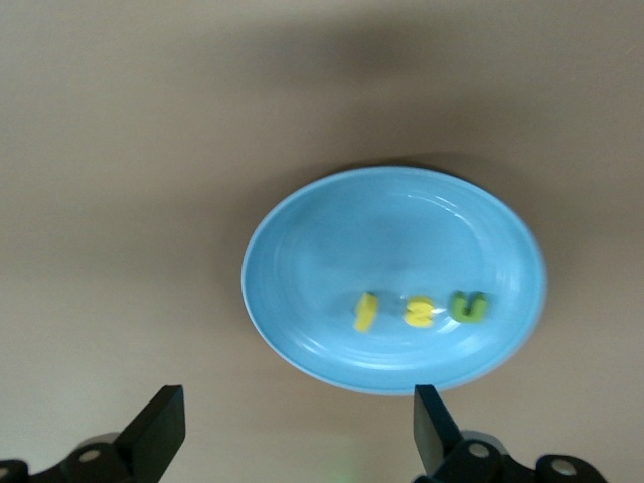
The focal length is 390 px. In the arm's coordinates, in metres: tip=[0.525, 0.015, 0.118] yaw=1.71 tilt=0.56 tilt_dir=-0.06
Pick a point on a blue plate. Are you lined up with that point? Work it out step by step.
Blue plate: at (394, 233)
Going straight down, the gripper lands at: (330, 234)
Error right in the image ≈ 0.042 m
Error up in the image ≈ 0.002 m
Image right, in the arm's axes = (cos(yaw), sin(yaw)) = (cos(1.71), sin(1.71)) = (-0.139, 0.990)
Image up, in the arm's axes = (-sin(yaw), cos(yaw)) = (-0.990, -0.139)
Move = error right * image right + error up * image up = 0.042 * (-0.139, 0.990) + 0.002 * (-0.990, -0.139) = (-0.008, 0.041) m
New position = tip + move = (0.525, 0.015) + (-0.008, 0.041) = (0.517, 0.056) m
Distance to move = sqrt((-0.008)^2 + 0.041^2) = 0.042 m
Lined up (within 0.02 m)? 0.042 >= 0.02, so no
